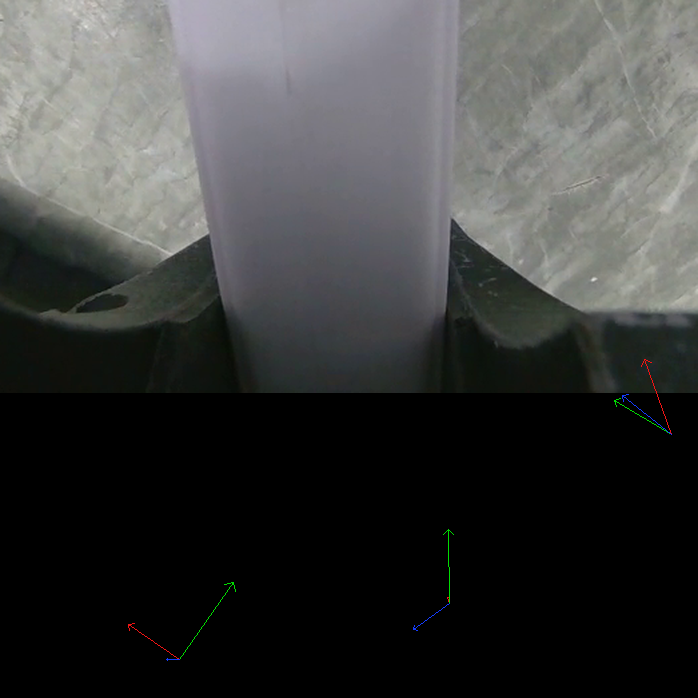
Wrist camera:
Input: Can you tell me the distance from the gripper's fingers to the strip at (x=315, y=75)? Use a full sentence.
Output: The gap between the jaw tips and the strip at (x=315, y=75) is about 8.6 centimetres.
